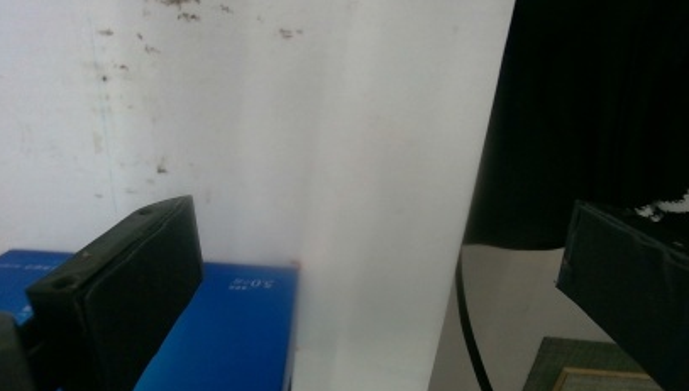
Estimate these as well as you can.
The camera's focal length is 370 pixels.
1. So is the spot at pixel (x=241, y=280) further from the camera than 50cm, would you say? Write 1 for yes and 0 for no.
0
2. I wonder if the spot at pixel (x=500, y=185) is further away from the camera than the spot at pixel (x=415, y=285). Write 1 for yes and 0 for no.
1
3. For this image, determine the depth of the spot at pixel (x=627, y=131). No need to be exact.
Estimated at 38cm.
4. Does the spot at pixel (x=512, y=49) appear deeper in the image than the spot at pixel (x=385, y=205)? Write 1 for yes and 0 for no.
1
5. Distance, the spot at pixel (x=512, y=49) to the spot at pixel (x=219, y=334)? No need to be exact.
Roughly 40cm in a straight line.
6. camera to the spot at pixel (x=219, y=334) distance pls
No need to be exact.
I'd say 24cm.
